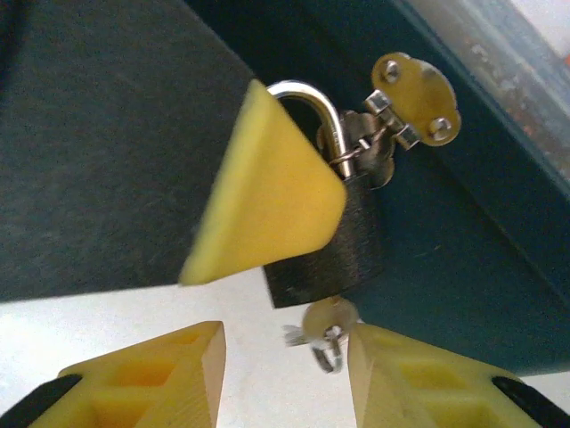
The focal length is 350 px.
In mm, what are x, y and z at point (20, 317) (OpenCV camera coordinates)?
(-131, 53, 172)

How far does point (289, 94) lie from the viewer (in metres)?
0.08

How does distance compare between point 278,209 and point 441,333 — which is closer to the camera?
point 278,209

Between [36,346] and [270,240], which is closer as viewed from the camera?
[270,240]

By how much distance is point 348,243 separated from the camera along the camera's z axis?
88mm

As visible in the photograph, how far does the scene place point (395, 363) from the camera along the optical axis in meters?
0.07

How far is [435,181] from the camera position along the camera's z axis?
8.7 cm

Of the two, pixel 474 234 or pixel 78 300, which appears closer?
pixel 474 234

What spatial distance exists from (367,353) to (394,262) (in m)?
0.04

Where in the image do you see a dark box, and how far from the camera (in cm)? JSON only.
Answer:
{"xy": [463, 231], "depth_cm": 9.0}

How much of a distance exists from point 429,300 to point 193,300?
0.12 meters

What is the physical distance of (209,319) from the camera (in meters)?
0.18

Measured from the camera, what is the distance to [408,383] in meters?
0.06

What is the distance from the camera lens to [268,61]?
101 mm

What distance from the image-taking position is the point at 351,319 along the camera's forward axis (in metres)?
0.10

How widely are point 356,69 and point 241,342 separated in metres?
0.15

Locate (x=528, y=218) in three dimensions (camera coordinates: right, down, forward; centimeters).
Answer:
(5.4, 0.1, 7.5)

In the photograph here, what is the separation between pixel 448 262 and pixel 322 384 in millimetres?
120
